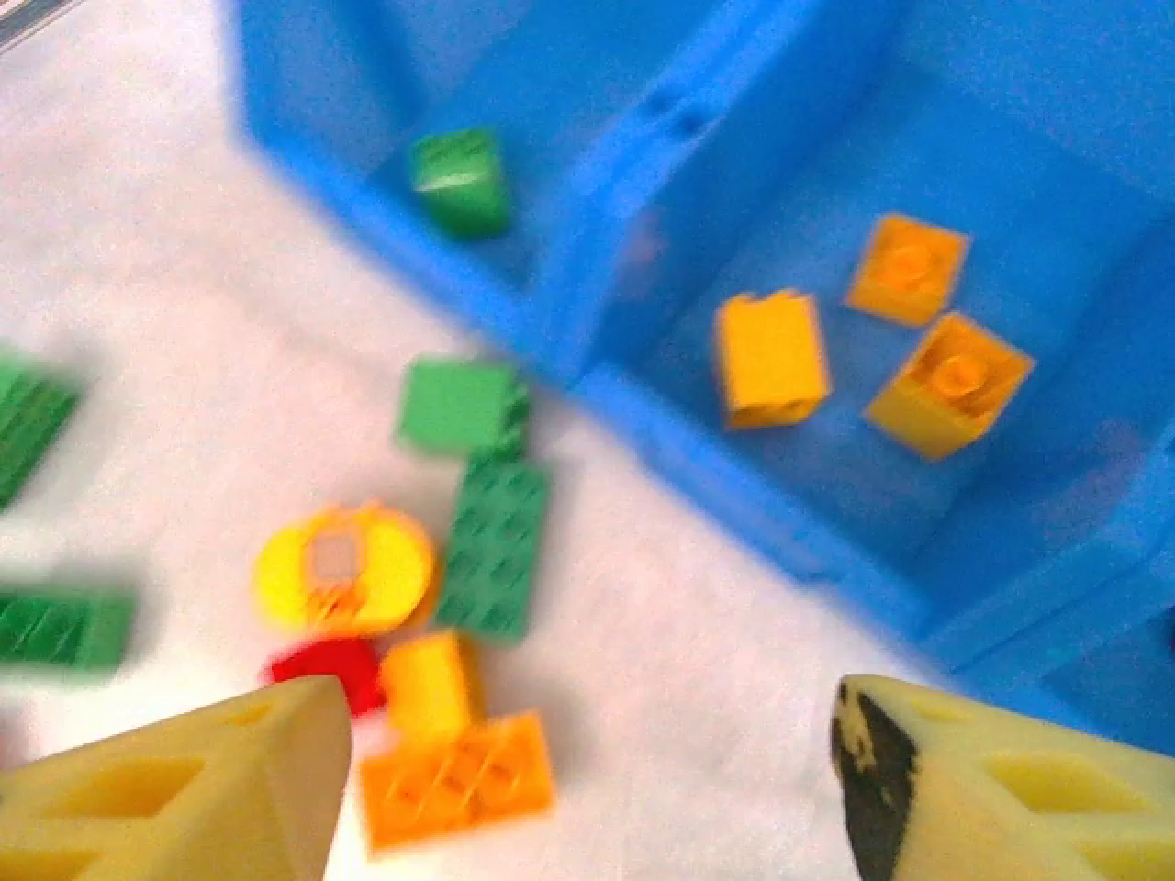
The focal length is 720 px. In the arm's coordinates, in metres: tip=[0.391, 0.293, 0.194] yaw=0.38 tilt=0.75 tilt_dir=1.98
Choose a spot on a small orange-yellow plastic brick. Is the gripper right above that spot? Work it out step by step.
Small orange-yellow plastic brick: at (911, 265)
Going straight down, the gripper lands at: (602, 680)
Gap right in the image ≈ 0.121 m
Gap up in the image ≈ 0.149 m
Image right, in the arm's axes = (cos(yaw), sin(yaw)) = (cos(0.38), sin(0.38)) = (0.929, 0.371)
Image up, in the arm's axes = (-sin(yaw), cos(yaw)) = (-0.371, 0.929)
Move = gap right × image right + gap up × image up = 0.121 × (0.929, 0.371) + 0.149 × (-0.371, 0.929) = (0.057, 0.183) m
New position = tip + move = (0.391, 0.293) + (0.057, 0.183) = (0.448, 0.476) m
Length of the move = √(0.057² + 0.183²) = 0.192 m
Lined up (within 0.02 m)? 0.192 ≥ 0.02, so no
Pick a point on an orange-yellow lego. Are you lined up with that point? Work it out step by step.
Orange-yellow lego: at (487, 775)
Going straight down, the gripper lands at: (602, 680)
Gap right in the image ≈ -0.039 m
Gap up in the image ≈ -0.030 m
Image right, in the arm's axes = (cos(yaw), sin(yaw)) = (cos(0.38), sin(0.38)) = (0.929, 0.371)
Image up, in the arm's axes = (-sin(yaw), cos(yaw)) = (-0.371, 0.929)
Move = gap right × image right + gap up × image up = -0.039 × (0.929, 0.371) + (-0.030) × (-0.371, 0.929) = (-0.025, -0.042) m
New position = tip + move = (0.391, 0.293) + (-0.025, -0.042) = (0.366, 0.251) m
Length of the move = √((-0.025)² + (-0.042)²) = 0.049 m
Lined up (within 0.02 m)? 0.049 ≥ 0.02, so no
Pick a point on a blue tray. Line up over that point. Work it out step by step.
Blue tray: at (704, 160)
Going straight down, the gripper lands at: (602, 680)
Gap right in the image ≈ 0.033 m
Gap up in the image ≈ 0.142 m
Image right, in the arm's axes = (cos(yaw), sin(yaw)) = (cos(0.38), sin(0.38)) = (0.929, 0.371)
Image up, in the arm's axes = (-sin(yaw), cos(yaw)) = (-0.371, 0.929)
Move = gap right × image right + gap up × image up = 0.033 × (0.929, 0.371) + 0.142 × (-0.371, 0.929) = (-0.022, 0.144) m
New position = tip + move = (0.391, 0.293) + (-0.022, 0.144) = (0.369, 0.437) m
Length of the move = √((-0.022)² + 0.144²) = 0.146 m
Lined up before the move (within 0.02 m)? 0.146 ≥ 0.02, so no
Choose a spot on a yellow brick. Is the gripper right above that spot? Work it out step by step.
Yellow brick: at (777, 384)
Going straight down, the gripper lands at: (602, 680)
Gap right in the image ≈ 0.063 m
Gap up in the image ≈ 0.099 m
Image right, in the arm's axes = (cos(yaw), sin(yaw)) = (cos(0.38), sin(0.38)) = (0.929, 0.371)
Image up, in the arm's axes = (-sin(yaw), cos(yaw)) = (-0.371, 0.929)
Move = gap right × image right + gap up × image up = 0.063 × (0.929, 0.371) + 0.099 × (-0.371, 0.929) = (0.022, 0.115) m
New position = tip + move = (0.391, 0.293) + (0.022, 0.115) = (0.413, 0.408) m
Length of the move = √(0.022² + 0.115²) = 0.117 m
Lined up (within 0.02 m)? 0.117 ≥ 0.02, so no
